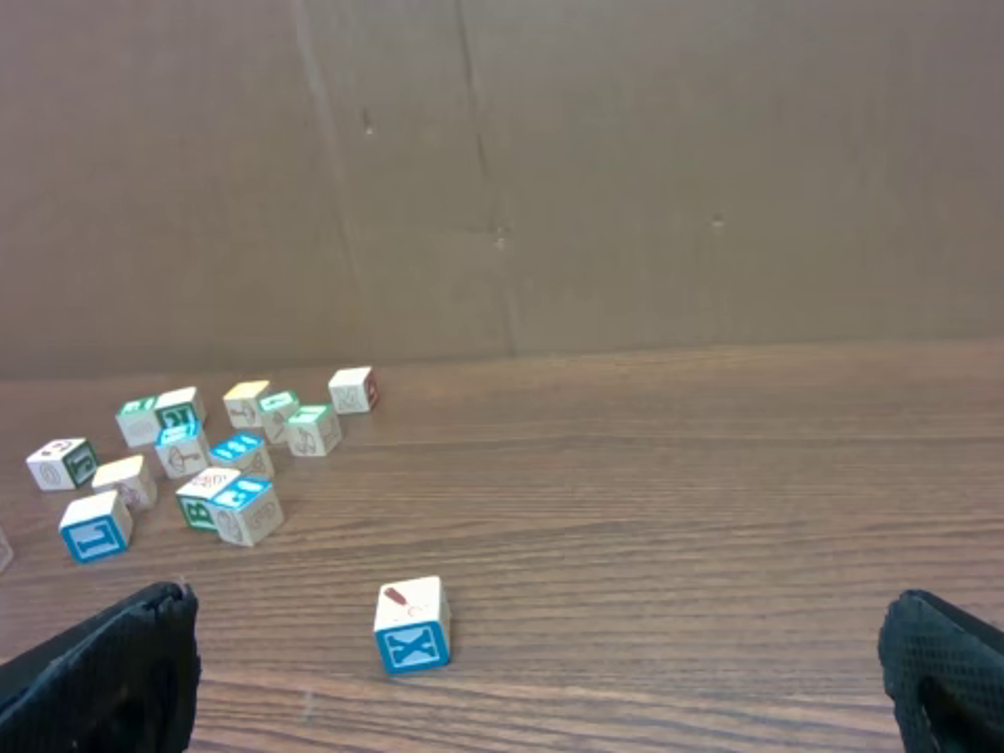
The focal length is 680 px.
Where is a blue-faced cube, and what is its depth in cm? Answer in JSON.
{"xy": [97, 519], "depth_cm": 43.1}
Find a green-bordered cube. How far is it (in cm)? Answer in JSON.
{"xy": [310, 427], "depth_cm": 51.6}
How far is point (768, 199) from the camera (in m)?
0.560
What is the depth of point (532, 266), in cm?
61.5
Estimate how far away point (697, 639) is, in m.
0.320
